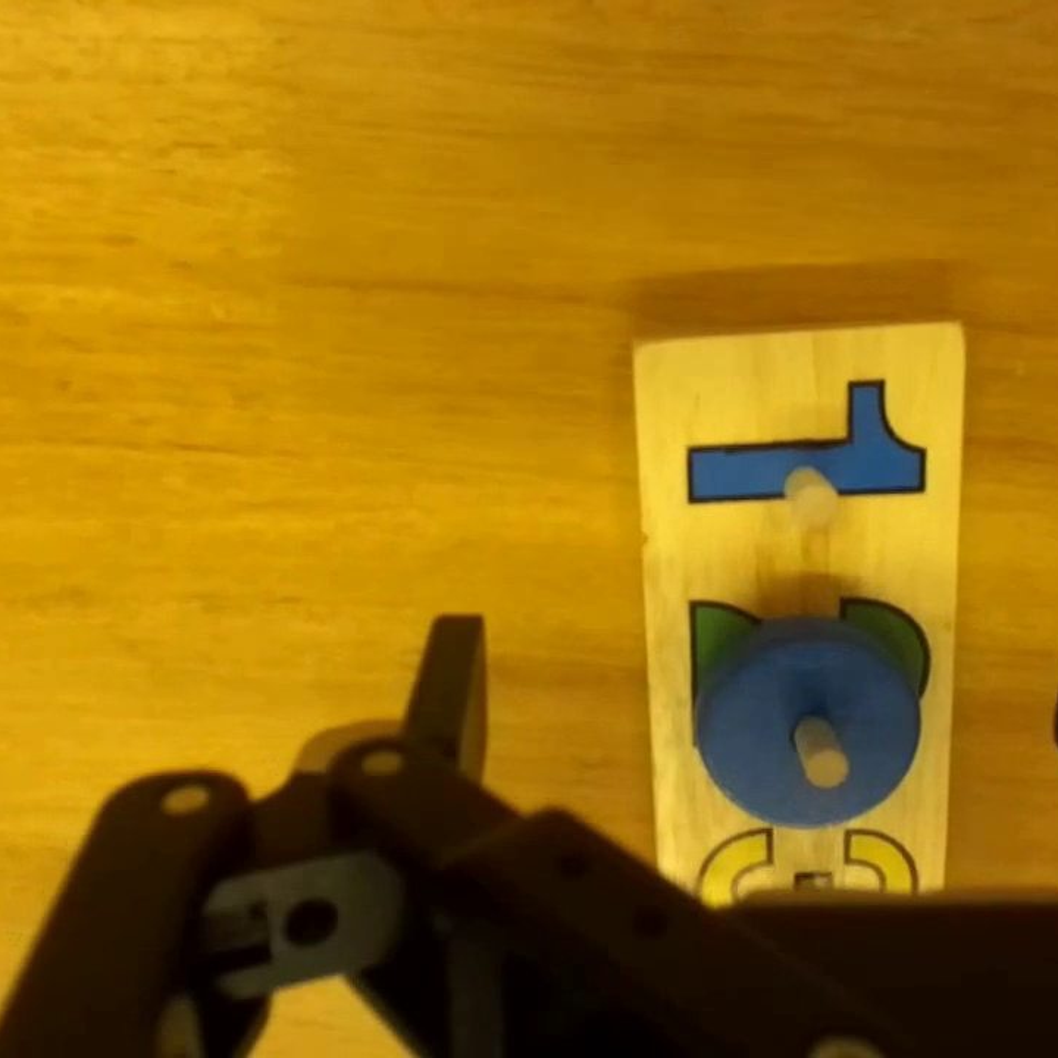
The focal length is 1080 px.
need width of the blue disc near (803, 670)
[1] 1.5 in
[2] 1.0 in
[1] 1.5 in
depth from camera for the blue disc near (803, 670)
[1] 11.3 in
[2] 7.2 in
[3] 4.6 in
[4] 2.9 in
[2] 7.2 in
